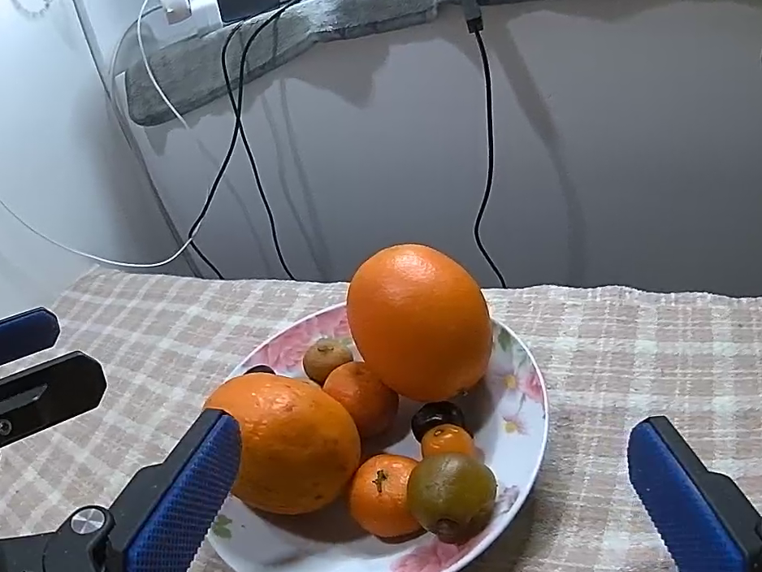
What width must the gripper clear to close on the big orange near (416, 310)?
about 2.5 in

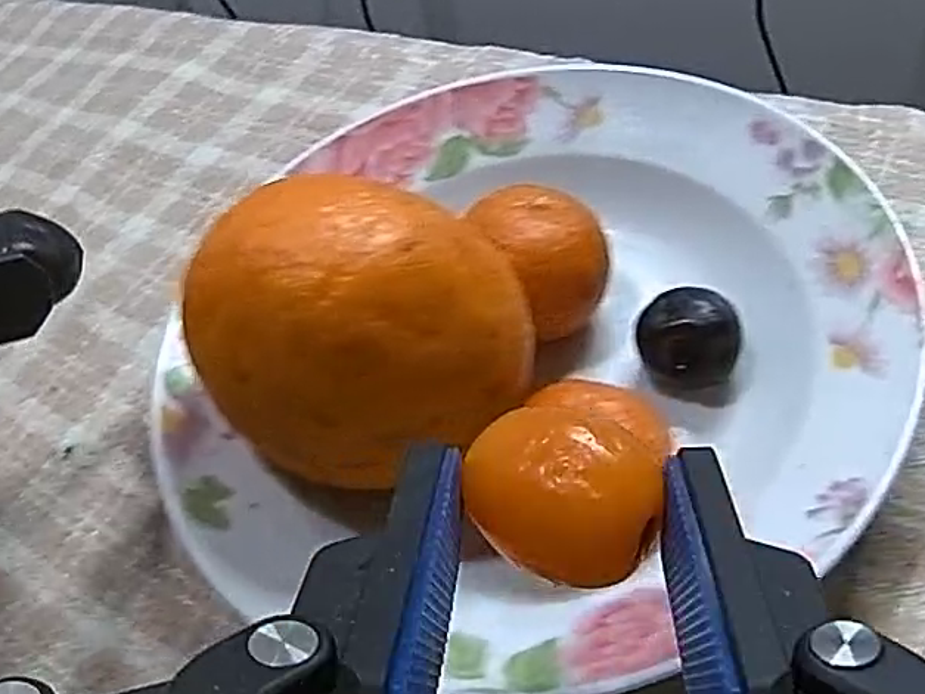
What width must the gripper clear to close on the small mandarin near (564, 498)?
about 1.1 in

